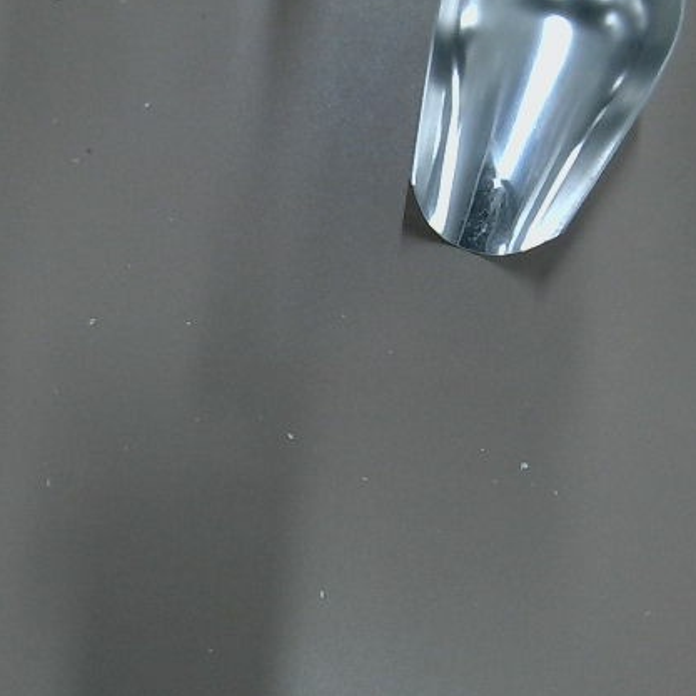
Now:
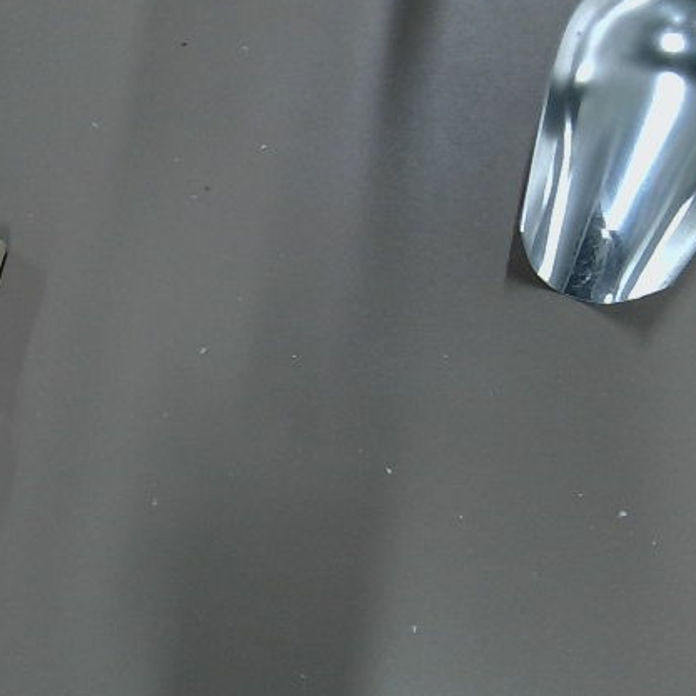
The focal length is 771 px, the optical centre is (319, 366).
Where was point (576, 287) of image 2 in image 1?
[471, 240]
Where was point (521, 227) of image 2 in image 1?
[413, 179]
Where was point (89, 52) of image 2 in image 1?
out of view
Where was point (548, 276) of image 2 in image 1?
[442, 228]
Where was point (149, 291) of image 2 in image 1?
[32, 261]
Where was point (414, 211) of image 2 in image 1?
[306, 167]
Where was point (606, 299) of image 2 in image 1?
[500, 250]
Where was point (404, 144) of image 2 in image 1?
[293, 98]
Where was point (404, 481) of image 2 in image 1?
[307, 446]
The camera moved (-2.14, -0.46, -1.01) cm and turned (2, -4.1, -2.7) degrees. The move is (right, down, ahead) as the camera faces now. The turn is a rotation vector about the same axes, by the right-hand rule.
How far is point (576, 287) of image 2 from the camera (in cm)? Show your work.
Same point in image 1: (471, 240)
Lens distortion: small
With the camera's turn undone = (471, 240) rotated by (-2, 4.1, 2.7) degrees = (534, 274)
Shift in x = 534 − 576 = -42 px
Pixels from centre = 534 − 319 = 215 px
Depth = (focal length × move right − pixels from centre × move ahead) ÷ shift = (771 × (-2.14) − 215 × (-1.01)) ÷ (-42) = (-1649.94 − (-217.15)) ÷ (-42) = -1432.79 ÷ (-42) = 34.1 cm
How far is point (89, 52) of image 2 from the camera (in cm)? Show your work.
Same point in image 1: out of view, so can't triangulate
Estimated depth ≈ 39.8 cm
